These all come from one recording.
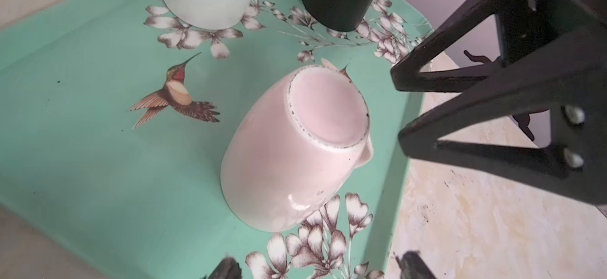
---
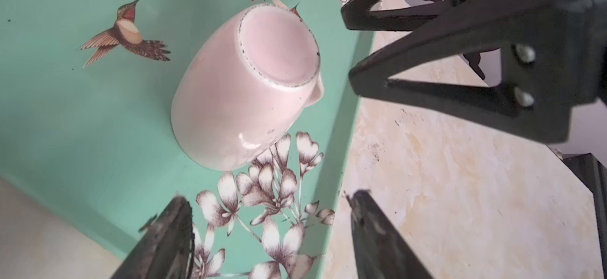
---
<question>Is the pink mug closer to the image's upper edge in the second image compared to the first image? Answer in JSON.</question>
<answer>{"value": "yes"}</answer>
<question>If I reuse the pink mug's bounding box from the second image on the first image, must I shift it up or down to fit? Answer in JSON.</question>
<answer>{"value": "down"}</answer>
